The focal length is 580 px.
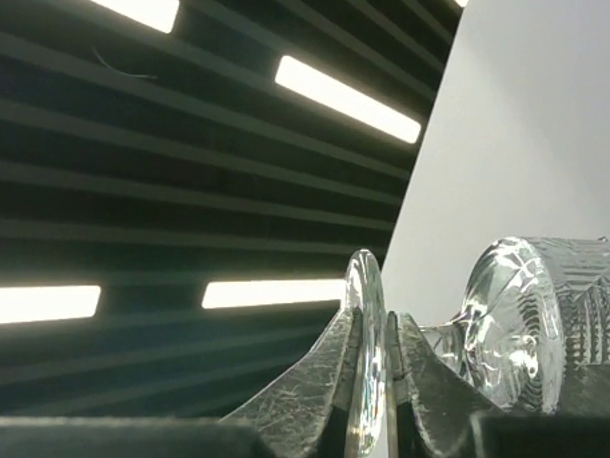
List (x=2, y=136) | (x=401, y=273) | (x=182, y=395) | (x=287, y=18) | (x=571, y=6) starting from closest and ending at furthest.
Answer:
(x=571, y=6) → (x=401, y=273) → (x=2, y=136) → (x=287, y=18) → (x=182, y=395)

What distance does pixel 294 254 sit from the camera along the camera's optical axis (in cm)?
277.0

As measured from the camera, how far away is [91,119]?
188.4 cm

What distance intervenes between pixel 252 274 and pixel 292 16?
3.577 ft

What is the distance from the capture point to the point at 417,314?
32.71 inches

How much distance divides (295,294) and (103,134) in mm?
1279

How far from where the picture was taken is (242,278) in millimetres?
2584

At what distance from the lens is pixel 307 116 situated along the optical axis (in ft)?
8.287

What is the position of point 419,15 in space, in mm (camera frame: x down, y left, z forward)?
(-1048, -569, 2820)

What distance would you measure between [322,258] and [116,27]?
4.866 ft

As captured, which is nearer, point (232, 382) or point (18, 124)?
point (18, 124)

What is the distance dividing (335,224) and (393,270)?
2.053 m

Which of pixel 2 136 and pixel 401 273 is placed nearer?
pixel 401 273

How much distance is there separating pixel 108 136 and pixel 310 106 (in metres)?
0.891

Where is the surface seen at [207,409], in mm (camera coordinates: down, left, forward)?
(819, 431, 2687)

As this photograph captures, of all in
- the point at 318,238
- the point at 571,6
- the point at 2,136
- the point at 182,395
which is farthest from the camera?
the point at 318,238

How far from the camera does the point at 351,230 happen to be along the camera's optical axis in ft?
9.925

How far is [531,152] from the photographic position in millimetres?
726

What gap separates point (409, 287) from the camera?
842mm

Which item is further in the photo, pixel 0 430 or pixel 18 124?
pixel 18 124

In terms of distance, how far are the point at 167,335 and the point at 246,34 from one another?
1.199 m

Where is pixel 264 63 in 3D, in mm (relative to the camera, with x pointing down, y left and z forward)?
(-630, 143, 2270)

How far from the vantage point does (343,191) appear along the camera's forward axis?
9.419 feet
